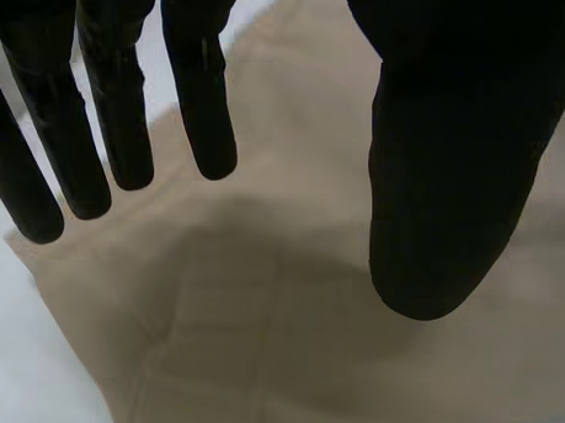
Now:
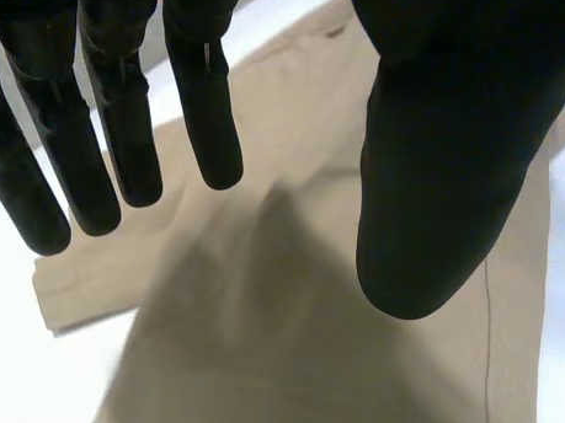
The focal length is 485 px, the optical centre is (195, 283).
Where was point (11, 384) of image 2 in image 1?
out of view
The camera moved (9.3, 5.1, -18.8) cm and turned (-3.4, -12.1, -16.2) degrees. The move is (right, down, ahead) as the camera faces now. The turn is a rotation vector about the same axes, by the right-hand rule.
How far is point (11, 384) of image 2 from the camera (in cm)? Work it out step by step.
Same point in image 1: out of view, so can't triangulate
Depth ≈ 29.5 cm
